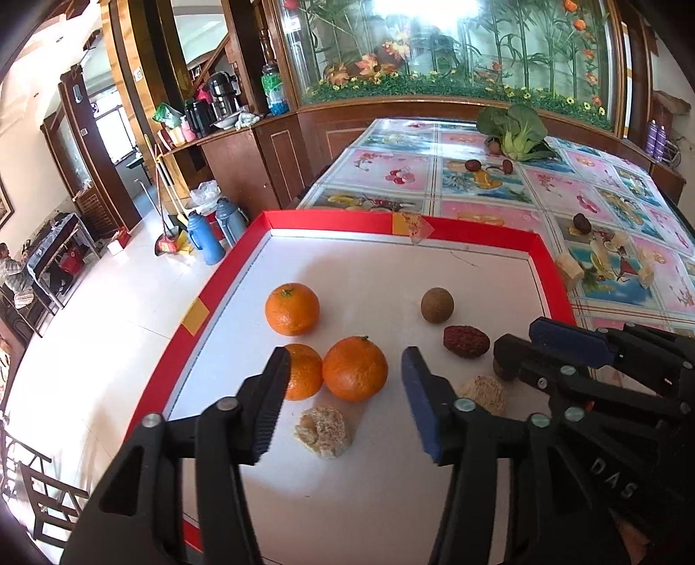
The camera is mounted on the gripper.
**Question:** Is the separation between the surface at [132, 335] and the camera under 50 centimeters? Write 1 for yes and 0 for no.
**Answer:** 0

